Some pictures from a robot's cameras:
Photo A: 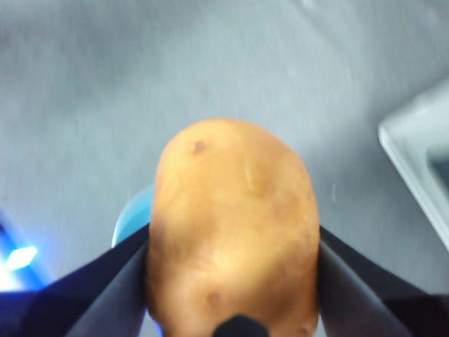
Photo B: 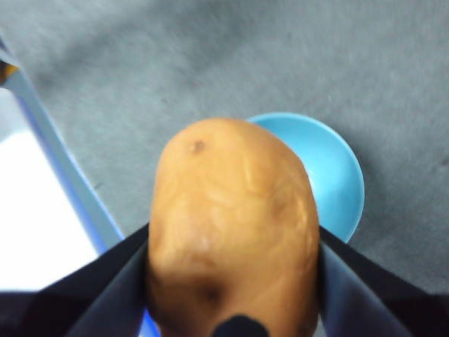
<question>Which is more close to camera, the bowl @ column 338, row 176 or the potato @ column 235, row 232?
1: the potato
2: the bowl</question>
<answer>1: the potato</answer>
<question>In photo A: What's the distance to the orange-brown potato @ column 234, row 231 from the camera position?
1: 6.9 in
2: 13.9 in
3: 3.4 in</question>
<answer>3: 3.4 in</answer>
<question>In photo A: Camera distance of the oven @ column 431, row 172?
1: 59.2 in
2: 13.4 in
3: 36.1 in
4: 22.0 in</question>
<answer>2: 13.4 in</answer>
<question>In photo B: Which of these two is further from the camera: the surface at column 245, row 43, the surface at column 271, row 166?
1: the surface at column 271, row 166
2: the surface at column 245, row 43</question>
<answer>2: the surface at column 245, row 43</answer>
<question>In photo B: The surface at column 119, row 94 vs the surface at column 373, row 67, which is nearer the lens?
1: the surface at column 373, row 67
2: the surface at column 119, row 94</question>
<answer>1: the surface at column 373, row 67</answer>
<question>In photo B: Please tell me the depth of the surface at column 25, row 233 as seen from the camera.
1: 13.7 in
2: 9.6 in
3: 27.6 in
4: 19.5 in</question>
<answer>1: 13.7 in</answer>
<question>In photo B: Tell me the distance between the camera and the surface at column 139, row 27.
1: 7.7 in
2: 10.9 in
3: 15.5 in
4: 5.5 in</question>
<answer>3: 15.5 in</answer>
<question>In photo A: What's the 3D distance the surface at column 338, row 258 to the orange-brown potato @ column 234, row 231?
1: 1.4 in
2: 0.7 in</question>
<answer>1: 1.4 in</answer>
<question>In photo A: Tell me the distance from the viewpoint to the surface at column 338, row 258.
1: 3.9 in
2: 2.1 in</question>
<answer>1: 3.9 in</answer>
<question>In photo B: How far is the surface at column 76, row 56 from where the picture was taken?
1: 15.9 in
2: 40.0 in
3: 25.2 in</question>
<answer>1: 15.9 in</answer>
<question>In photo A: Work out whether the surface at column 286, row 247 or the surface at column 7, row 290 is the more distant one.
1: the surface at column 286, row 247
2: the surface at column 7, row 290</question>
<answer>2: the surface at column 7, row 290</answer>
